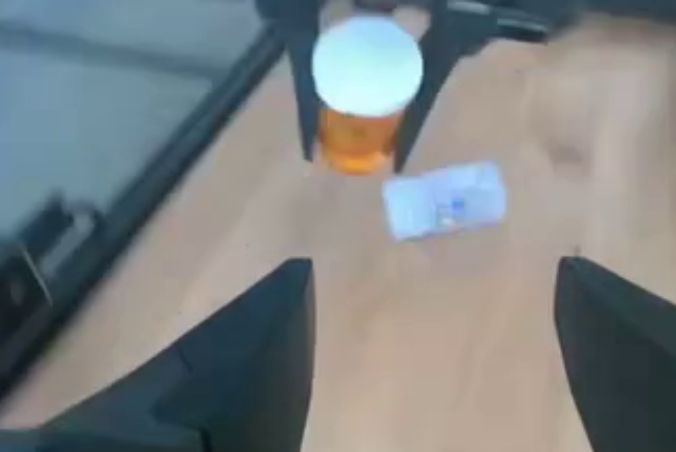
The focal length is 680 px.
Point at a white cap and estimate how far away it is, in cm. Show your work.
Pixel: (368, 55)
Edge pixels: (313, 66), (420, 66)
Apparent span = 420 - 313 = 107 px
True span ≈ 4.3 cm
Depth = focal length × true span / apparent span = 680 × 4.3 / 107 = 27.3 cm
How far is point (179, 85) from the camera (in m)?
1.81
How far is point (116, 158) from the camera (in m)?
1.57
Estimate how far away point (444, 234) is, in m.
0.37
